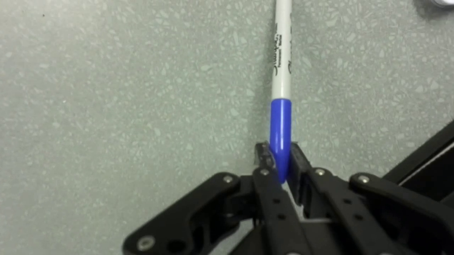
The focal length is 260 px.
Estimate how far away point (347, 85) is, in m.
0.200
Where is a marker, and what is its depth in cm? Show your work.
Location: (281, 103)
Opposite edges: (272, 91), (290, 91)
Apparent size = 290 - 272 = 18 px
Actual size ≈ 1.1 cm
Distance = focal length · actual size / apparent size = 260 · 1.1 / 18 = 15.9 cm
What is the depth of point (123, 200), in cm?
28.0
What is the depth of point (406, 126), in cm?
20.2
